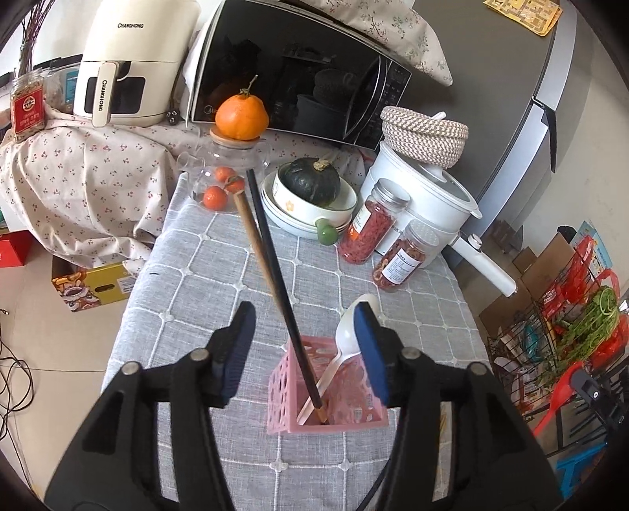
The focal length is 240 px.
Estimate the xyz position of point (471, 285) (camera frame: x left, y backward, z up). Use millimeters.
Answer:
(-940, -1107, -212)

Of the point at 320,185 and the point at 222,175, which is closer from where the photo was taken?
the point at 320,185

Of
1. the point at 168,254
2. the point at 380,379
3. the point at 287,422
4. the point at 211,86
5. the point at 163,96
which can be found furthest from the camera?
the point at 163,96

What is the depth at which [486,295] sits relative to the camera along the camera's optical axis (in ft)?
3.642

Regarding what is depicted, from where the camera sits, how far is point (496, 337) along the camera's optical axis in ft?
1.676

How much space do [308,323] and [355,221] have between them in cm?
18.0

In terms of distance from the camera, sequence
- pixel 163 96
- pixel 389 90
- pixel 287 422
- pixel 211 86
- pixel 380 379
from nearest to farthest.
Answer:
pixel 380 379 → pixel 287 422 → pixel 211 86 → pixel 163 96 → pixel 389 90

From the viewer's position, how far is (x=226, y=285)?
292mm

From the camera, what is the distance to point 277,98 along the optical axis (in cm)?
38.7

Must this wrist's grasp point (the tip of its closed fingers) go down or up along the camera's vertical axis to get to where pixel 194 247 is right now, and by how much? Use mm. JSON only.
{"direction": "up", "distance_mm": 35}

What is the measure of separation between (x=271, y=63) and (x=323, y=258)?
1.160 ft

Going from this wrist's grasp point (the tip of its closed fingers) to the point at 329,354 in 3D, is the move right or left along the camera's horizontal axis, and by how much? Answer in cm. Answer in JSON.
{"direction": "right", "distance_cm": 2.2}

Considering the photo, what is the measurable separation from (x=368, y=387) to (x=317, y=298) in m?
0.172

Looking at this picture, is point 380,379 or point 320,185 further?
point 320,185

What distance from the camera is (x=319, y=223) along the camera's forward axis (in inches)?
14.11

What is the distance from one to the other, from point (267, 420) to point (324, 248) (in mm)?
288

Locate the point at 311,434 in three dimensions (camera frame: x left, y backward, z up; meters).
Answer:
(-0.008, -0.194, -0.192)

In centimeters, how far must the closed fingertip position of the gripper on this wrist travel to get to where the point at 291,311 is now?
1.7

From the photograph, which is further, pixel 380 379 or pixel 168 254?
pixel 168 254

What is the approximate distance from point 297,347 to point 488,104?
70.1cm

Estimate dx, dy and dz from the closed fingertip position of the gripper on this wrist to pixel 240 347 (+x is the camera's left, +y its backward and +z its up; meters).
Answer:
(0.024, 0.044, -0.004)

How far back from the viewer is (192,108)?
0.330 meters

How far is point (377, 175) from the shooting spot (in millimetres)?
405

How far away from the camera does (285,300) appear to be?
140 mm

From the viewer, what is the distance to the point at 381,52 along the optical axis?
0.364 m

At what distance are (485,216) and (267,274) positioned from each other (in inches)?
23.78

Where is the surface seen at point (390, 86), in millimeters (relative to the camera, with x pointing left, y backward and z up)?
(-197, -436, 365)
